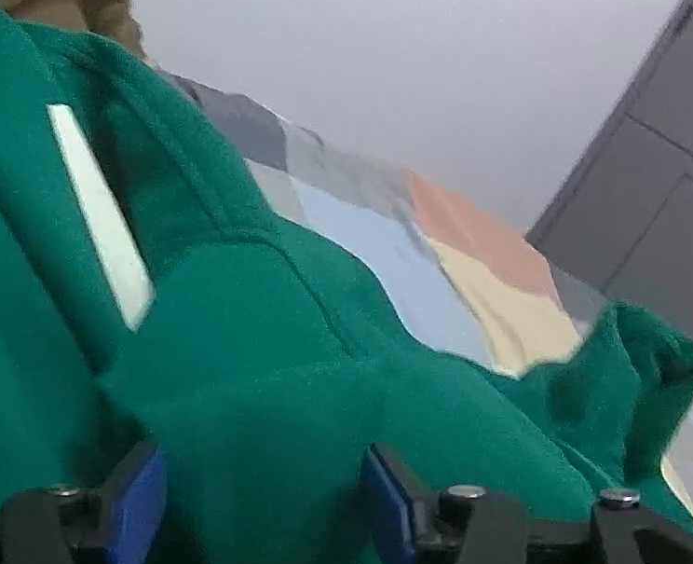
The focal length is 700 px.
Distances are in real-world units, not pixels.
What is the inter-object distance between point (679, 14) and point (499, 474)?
221.8 cm

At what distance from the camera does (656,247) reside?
1732mm

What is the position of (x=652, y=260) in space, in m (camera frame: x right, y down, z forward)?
(0.818, -0.061, 1.729)

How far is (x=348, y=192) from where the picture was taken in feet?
2.460

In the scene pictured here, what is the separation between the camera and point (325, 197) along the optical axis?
70.5 cm

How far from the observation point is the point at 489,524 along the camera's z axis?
0.299ft

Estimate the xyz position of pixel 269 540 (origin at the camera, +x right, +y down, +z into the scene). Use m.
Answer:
(-0.016, 0.057, 0.147)

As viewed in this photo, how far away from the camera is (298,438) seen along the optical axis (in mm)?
150

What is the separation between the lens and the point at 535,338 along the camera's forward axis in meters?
0.724

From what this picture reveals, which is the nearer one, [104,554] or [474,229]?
[104,554]

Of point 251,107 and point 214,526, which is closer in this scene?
point 214,526

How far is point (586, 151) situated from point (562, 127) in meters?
0.129

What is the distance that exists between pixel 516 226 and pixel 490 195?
15.3 centimetres

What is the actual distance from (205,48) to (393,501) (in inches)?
69.30

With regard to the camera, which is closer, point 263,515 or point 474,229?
point 263,515

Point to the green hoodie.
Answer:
(266, 364)

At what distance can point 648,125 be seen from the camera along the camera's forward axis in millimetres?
1903

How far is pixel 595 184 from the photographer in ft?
6.643
